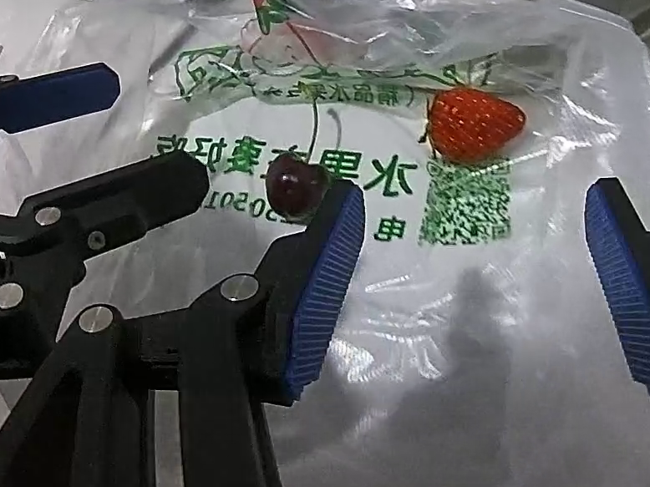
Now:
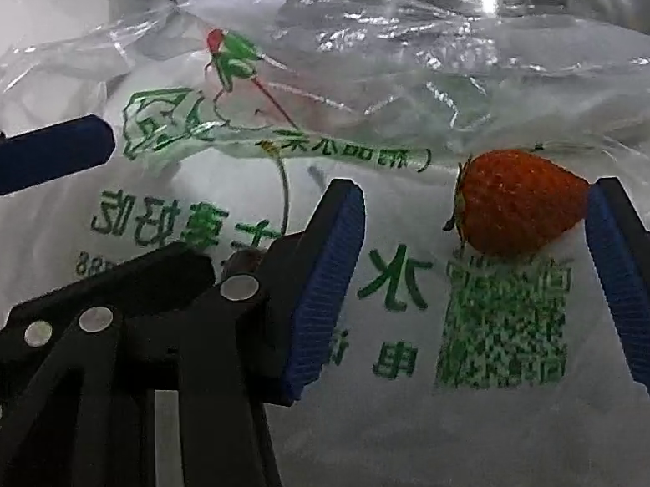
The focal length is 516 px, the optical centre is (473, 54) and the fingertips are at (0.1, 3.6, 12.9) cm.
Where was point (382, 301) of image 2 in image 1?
[381, 191]
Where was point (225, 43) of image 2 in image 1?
[266, 0]
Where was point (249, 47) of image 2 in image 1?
[284, 2]
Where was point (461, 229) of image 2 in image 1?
[432, 141]
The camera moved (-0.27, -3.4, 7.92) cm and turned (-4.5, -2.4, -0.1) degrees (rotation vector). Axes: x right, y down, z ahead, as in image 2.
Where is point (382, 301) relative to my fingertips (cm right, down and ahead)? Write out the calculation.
Same point in image 1: (381, 191)
Lens distortion: too large to triangulate
Depth by eye: about 14.6 cm
Right of the camera: about -2.8 cm
Down from the camera: about 7.7 cm
From the fingertips = (right, down, depth) - fingertips = (-2.8, 7.7, 14.6) - (0.1, 3.6, 12.9) = (-2.9, 4.1, 1.7) cm
Would the fingertips close on that exact spot? no
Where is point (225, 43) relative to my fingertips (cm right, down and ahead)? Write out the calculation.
Same point in image 1: (266, 0)
Lens distortion: too large to triangulate
Depth by eye: about 14.3 cm
Right of the camera: about -7.5 cm
Down from the camera: about -0.3 cm
From the fingertips = (right, down, depth) - fingertips = (-7.5, -0.3, 14.3) - (0.1, 3.6, 12.9) = (-7.6, -3.9, 1.4) cm
Would the fingertips close on that exact spot? no
